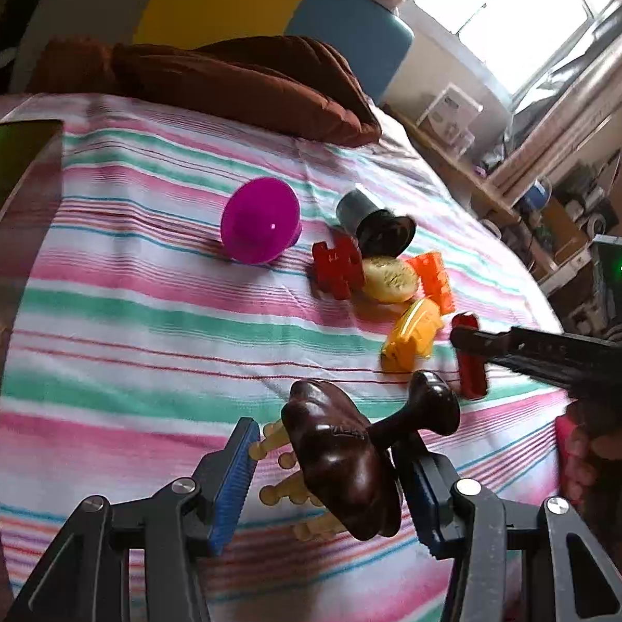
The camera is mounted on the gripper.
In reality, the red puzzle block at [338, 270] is 0.032m wide.
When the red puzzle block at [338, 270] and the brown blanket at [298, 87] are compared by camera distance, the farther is the brown blanket.
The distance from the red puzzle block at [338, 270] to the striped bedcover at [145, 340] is 0.130m.
